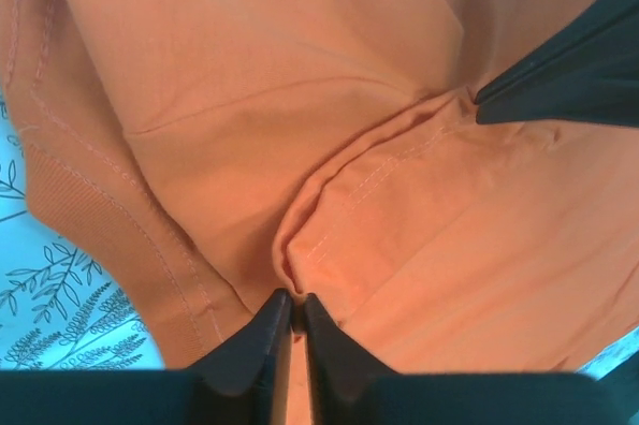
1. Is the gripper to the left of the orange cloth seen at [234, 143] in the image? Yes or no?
no
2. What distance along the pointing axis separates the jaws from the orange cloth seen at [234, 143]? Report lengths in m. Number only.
0.034
